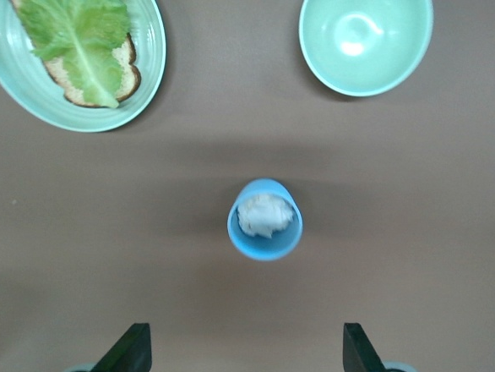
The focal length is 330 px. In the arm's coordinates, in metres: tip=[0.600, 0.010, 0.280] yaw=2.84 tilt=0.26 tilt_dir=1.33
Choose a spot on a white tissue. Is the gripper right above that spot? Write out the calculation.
White tissue: at (264, 215)
Going straight down, the gripper lands at: (256, 195)
Error right in the picture ≈ 0.009 m
Error up in the picture ≈ -0.026 m
Picture right, in the arm's axes = (cos(yaw), sin(yaw)) = (cos(2.84), sin(2.84)) = (-0.955, 0.297)
Picture up, in the arm's axes = (-sin(yaw), cos(yaw)) = (-0.297, -0.955)
Move = error right × picture right + error up × picture up = 0.009 × (-0.955, 0.297) + (-0.026) × (-0.297, -0.955) = (-0.001, 0.028) m
Target = tip + move = (0.600, 0.010) + (-0.001, 0.028) = (0.599, 0.038) m
Length of the move = √((-0.001)² + 0.028²) = 0.028 m
Lined up (within 0.02 m)? 0.028 ≥ 0.02, so no
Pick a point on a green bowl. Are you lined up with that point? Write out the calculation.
Green bowl: at (362, 46)
Going straight down, the gripper lands at: (256, 195)
Error right in the picture ≈ 0.127 m
Error up in the picture ≈ 0.159 m
Picture right, in the arm's axes = (cos(yaw), sin(yaw)) = (cos(2.84), sin(2.84)) = (-0.955, 0.297)
Picture up, in the arm's axes = (-sin(yaw), cos(yaw)) = (-0.297, -0.955)
Move = error right × picture right + error up × picture up = 0.127 × (-0.955, 0.297) + 0.159 × (-0.297, -0.955) = (-0.169, -0.114) m
Target = tip + move = (0.600, 0.010) + (-0.169, -0.114) = (0.431, -0.104) m
Length of the move = √((-0.169)² + (-0.114)²) = 0.204 m
Lined up (within 0.02 m)? 0.204 ≥ 0.02, so no
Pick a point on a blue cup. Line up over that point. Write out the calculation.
Blue cup: at (261, 248)
Going straight down, the gripper lands at: (256, 195)
Error right in the picture ≈ 0.005 m
Error up in the picture ≈ -0.059 m
Picture right, in the arm's axes = (cos(yaw), sin(yaw)) = (cos(2.84), sin(2.84)) = (-0.955, 0.297)
Picture up, in the arm's axes = (-sin(yaw), cos(yaw)) = (-0.297, -0.955)
Move = error right × picture right + error up × picture up = 0.005 × (-0.955, 0.297) + (-0.059) × (-0.297, -0.955) = (0.013, 0.058) m
Target = tip + move = (0.600, 0.010) + (0.013, 0.058) = (0.613, 0.068) m
Length of the move = √(0.013² + 0.058²) = 0.059 m
Lined up already (within 0.02 m)? 0.059 ≥ 0.02, so no
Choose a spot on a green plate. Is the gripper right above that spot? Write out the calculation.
Green plate: at (21, 72)
Going straight down, the gripper lands at: (256, 195)
Error right in the picture ≈ -0.269 m
Error up in the picture ≈ 0.136 m
Picture right, in the arm's axes = (cos(yaw), sin(yaw)) = (cos(2.84), sin(2.84)) = (-0.955, 0.297)
Picture up, in the arm's axes = (-sin(yaw), cos(yaw)) = (-0.297, -0.955)
Move = error right × picture right + error up × picture up = -0.269 × (-0.955, 0.297) + 0.136 × (-0.297, -0.955) = (0.217, -0.210) m
Target = tip + move = (0.600, 0.010) + (0.217, -0.210) = (0.817, -0.200) m
Length of the move = √(0.217² + (-0.210)²) = 0.302 m
Lined up (within 0.02 m)? 0.302 ≥ 0.02, so no
